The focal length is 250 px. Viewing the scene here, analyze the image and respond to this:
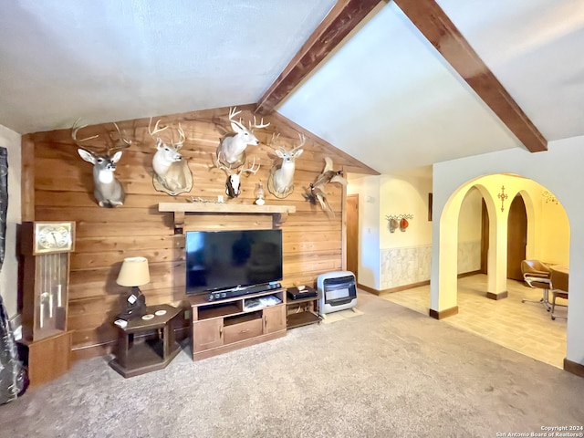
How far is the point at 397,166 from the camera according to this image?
4176mm

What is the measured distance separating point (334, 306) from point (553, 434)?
7.52 ft

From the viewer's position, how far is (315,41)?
6.53 feet

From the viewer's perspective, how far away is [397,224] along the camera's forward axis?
193 inches

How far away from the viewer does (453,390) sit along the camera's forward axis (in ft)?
6.98

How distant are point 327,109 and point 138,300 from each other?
3.06 metres

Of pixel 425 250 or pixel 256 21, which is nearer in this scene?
pixel 256 21

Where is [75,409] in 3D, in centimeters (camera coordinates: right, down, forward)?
(-164, 144, 192)

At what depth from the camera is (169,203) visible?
266cm

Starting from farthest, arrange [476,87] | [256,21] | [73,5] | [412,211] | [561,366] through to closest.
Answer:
[412,211] → [561,366] → [476,87] → [256,21] → [73,5]

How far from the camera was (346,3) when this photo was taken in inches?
65.3

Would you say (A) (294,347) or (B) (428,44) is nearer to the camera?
(B) (428,44)

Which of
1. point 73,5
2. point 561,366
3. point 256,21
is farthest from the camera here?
point 561,366

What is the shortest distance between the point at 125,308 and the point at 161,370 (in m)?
0.71

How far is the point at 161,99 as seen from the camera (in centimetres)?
249

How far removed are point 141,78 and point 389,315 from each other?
13.2ft

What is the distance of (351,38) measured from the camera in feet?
6.95

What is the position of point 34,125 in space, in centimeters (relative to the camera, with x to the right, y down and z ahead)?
(-227, -82, 224)

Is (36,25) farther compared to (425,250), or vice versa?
(425,250)

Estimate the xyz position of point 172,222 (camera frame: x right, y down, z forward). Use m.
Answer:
(-1.41, 0.04, 2.98)

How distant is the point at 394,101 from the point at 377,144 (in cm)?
101

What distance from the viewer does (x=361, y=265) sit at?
17.2ft

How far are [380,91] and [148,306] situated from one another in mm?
3432
